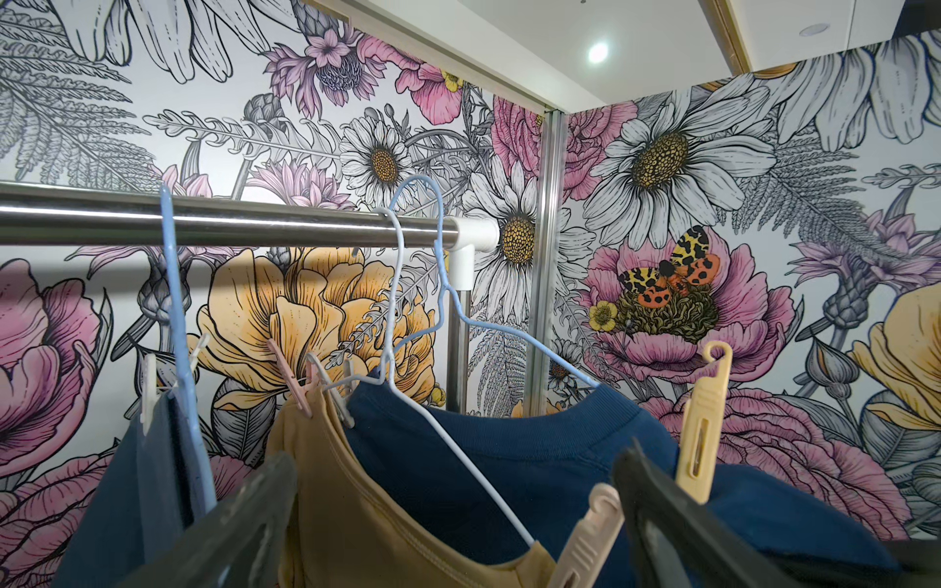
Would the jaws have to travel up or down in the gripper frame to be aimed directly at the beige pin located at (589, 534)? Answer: Down.
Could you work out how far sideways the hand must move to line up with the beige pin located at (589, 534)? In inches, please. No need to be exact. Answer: Right by 2 inches.
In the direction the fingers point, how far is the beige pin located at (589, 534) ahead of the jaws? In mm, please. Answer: 8 millimetres.
